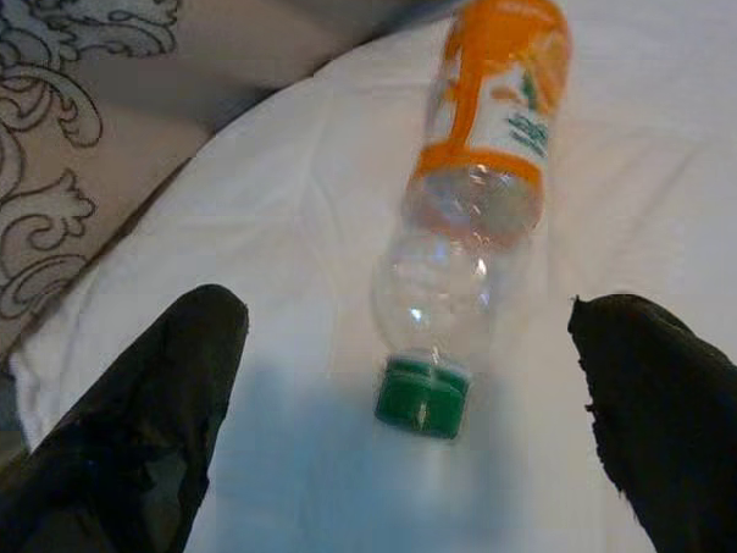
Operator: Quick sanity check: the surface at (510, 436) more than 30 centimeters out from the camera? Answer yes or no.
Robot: no
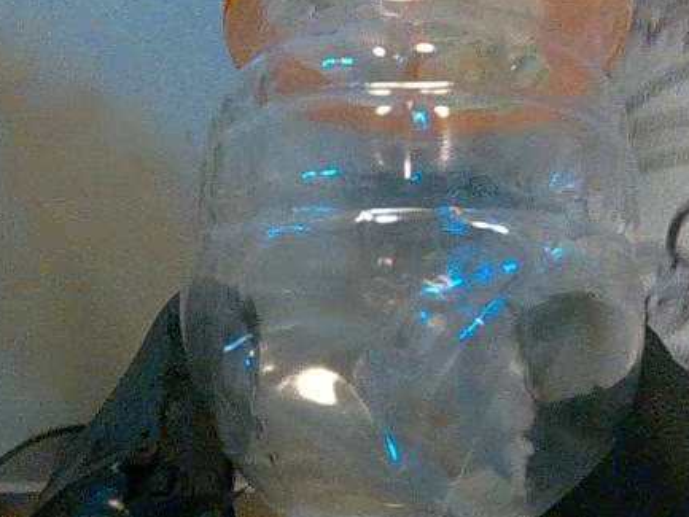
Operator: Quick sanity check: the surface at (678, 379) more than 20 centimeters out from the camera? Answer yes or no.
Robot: no
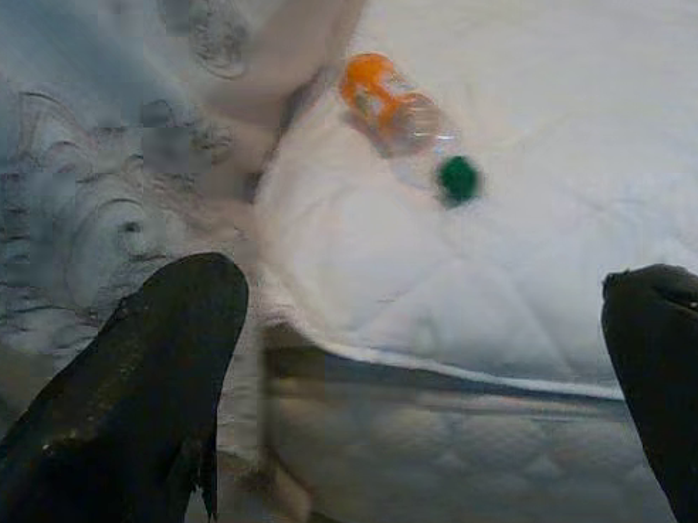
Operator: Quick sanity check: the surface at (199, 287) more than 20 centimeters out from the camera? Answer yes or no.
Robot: no
